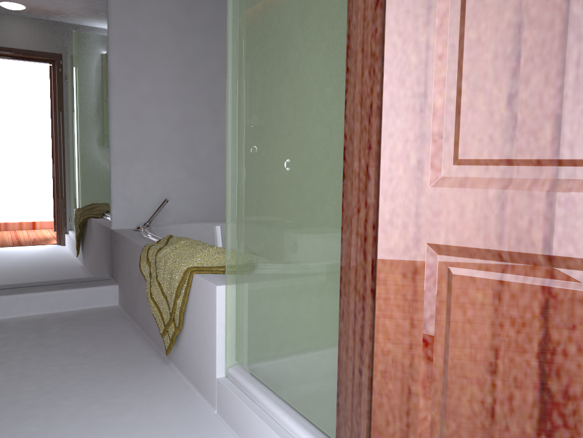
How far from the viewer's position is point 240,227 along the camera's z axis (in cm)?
169

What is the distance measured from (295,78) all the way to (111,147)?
2.18 meters

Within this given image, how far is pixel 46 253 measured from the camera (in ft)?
9.98

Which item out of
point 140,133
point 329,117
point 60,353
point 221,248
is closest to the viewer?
point 329,117

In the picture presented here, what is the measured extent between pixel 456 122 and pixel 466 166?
69 millimetres

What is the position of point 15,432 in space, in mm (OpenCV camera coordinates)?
(-883, 682, 1616)

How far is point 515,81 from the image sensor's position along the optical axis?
720 millimetres

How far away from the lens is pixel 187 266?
194cm

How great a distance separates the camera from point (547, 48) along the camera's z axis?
0.70 m

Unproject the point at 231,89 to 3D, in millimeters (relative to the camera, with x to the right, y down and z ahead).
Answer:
(-198, -425, 1664)

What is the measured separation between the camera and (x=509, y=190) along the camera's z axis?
73 centimetres

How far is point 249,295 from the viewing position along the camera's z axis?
5.39ft

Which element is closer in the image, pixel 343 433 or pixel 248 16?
pixel 343 433

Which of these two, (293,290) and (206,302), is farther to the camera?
(206,302)

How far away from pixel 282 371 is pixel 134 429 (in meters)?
0.57

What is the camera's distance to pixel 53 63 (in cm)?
297

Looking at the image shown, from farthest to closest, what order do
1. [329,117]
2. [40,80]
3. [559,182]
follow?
1. [40,80]
2. [329,117]
3. [559,182]

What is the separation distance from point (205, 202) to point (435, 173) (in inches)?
113

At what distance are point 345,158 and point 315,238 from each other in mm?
335

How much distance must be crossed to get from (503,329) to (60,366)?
1.97 meters

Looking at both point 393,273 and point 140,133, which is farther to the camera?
point 140,133

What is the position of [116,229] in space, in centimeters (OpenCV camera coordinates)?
(-112, 7, 323)

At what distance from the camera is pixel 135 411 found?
1770 mm
